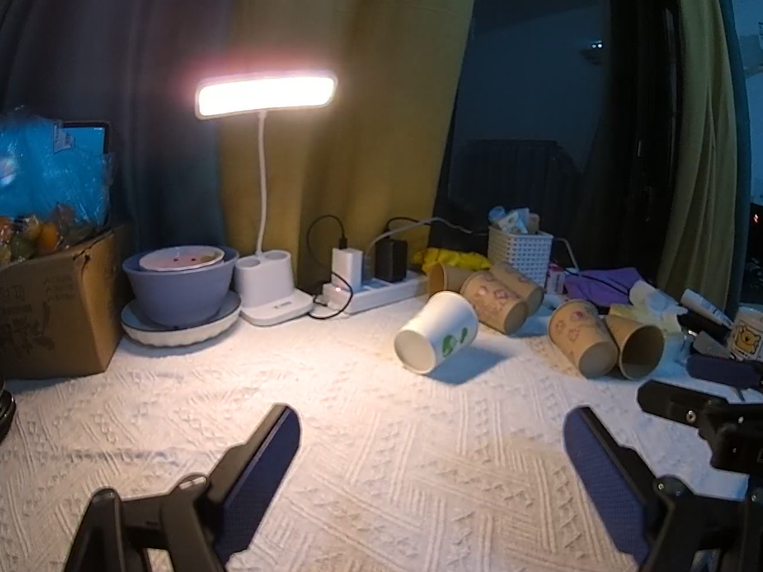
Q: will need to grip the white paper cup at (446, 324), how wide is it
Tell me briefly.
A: 6.0 centimetres wide.
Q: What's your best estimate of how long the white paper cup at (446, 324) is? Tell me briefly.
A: Around 10.1 centimetres long.
